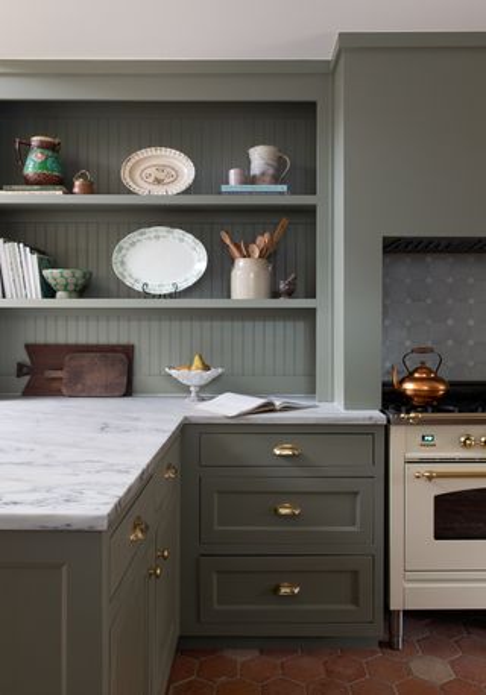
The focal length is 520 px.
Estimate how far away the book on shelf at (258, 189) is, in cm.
225.0
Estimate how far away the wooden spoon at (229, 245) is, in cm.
231.0
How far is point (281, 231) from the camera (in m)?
2.293
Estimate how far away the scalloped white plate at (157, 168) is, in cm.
238.3
